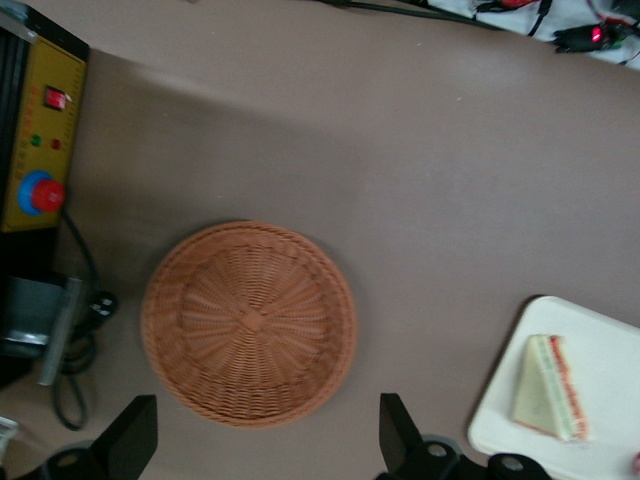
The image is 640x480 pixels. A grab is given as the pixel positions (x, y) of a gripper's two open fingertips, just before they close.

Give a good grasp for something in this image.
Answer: [[535, 413], [594, 424]]

